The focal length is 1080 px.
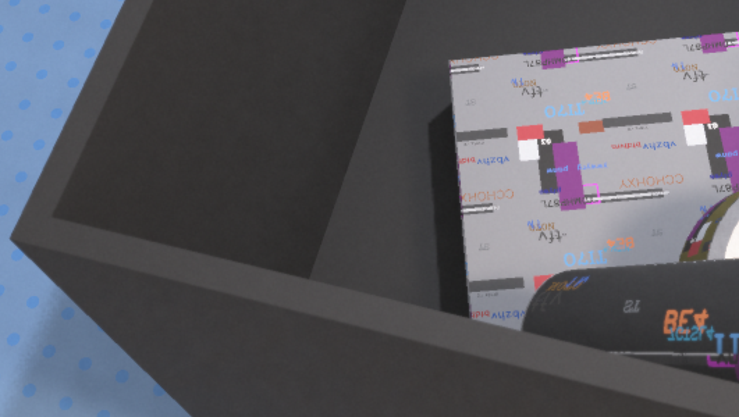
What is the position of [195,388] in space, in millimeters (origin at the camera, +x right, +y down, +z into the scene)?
(-56, 58, 352)

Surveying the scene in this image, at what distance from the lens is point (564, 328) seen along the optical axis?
0.349m

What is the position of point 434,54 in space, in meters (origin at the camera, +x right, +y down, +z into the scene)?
(0.032, -0.075, 0.525)

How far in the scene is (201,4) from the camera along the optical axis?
31.4 cm

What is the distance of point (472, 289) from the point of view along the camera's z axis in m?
0.432

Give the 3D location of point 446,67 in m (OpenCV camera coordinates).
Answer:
(0.037, -0.068, 0.521)

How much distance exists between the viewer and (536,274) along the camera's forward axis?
0.431m

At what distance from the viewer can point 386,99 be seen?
51.8 cm

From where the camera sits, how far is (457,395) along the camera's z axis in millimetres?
264

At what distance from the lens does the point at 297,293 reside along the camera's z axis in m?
0.243

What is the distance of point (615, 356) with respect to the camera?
22.7 centimetres

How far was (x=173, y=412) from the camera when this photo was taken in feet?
1.529
